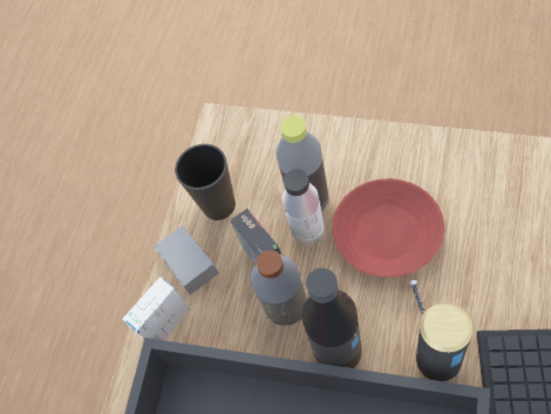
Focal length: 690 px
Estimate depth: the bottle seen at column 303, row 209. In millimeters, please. 845
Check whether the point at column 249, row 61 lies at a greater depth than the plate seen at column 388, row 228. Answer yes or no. yes
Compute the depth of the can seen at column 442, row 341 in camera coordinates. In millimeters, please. 716
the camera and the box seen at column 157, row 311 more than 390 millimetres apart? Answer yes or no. yes
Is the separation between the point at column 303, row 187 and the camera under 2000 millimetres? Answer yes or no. yes
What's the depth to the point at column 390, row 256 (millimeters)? 908
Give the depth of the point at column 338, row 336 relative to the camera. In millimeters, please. 724
